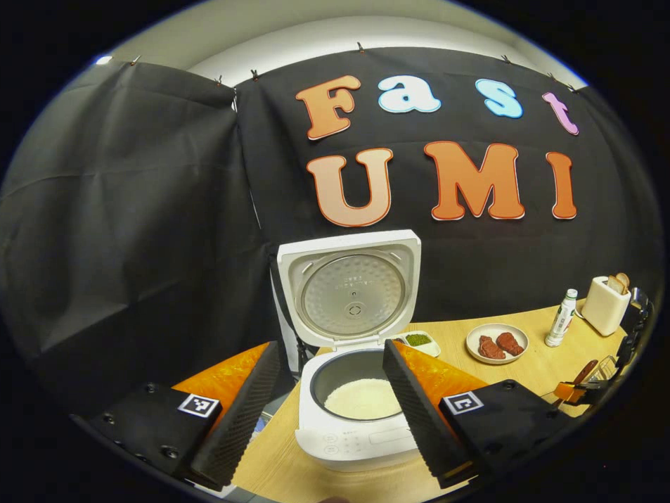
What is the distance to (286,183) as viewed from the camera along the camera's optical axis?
0.948 metres

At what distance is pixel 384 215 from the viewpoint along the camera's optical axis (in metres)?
0.792

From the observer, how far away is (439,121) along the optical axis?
24.44 inches

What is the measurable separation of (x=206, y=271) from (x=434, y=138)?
96.2cm

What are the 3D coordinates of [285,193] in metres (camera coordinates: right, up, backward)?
(-0.220, 0.295, -0.961)

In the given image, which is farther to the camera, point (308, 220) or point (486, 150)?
point (308, 220)

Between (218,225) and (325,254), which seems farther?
(218,225)

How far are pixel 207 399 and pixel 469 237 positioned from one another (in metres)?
0.823

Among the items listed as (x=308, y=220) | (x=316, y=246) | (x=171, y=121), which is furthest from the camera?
(x=308, y=220)

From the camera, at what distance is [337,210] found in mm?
867

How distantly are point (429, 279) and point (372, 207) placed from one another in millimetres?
372

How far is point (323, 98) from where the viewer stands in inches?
29.74

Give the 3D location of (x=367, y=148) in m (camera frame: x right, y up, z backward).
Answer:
(0.123, 0.437, -0.750)

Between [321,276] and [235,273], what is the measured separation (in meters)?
0.590

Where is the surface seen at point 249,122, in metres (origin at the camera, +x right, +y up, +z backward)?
(-0.421, 0.741, -0.899)

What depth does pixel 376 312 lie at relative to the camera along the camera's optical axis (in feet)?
1.369

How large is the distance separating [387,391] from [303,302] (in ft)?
0.949

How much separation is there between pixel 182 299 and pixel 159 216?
0.293m

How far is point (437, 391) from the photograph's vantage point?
7.5 cm

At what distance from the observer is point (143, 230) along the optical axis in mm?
437

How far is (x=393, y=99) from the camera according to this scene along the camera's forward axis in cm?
65.6

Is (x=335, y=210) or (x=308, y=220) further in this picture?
(x=308, y=220)

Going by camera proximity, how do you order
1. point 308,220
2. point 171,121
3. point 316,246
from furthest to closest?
point 308,220 > point 171,121 > point 316,246
